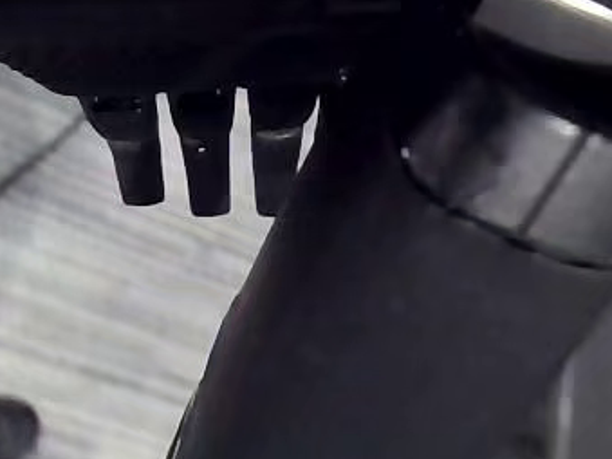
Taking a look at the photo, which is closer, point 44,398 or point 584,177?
point 584,177

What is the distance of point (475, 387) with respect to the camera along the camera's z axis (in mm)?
76

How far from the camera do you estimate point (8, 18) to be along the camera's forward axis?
0.205 ft

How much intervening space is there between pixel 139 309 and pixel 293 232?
60.5 centimetres

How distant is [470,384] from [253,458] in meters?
0.04

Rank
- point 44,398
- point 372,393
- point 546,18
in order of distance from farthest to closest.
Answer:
point 44,398
point 372,393
point 546,18

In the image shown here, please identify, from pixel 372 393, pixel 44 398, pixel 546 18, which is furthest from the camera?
pixel 44 398

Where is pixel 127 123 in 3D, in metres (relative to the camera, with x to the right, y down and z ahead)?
(-0.041, -0.025, 0.125)

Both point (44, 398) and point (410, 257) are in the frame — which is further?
point (44, 398)

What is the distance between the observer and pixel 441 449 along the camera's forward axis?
83mm

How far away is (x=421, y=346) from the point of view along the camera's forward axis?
0.237 ft

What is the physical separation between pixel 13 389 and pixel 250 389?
1.950ft

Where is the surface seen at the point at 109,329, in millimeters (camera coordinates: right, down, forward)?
(-226, 116, 624)

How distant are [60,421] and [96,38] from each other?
616 mm

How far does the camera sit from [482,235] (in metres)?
0.06

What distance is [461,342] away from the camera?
7.2 centimetres

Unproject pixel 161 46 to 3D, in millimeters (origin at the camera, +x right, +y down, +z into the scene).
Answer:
(-18, -23, 69)

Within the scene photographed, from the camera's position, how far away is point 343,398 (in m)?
0.08

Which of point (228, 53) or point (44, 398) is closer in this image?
point (228, 53)

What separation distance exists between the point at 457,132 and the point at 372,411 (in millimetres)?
41

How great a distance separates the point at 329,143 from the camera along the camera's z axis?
7.1 cm

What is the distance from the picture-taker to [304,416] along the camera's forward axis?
81 mm
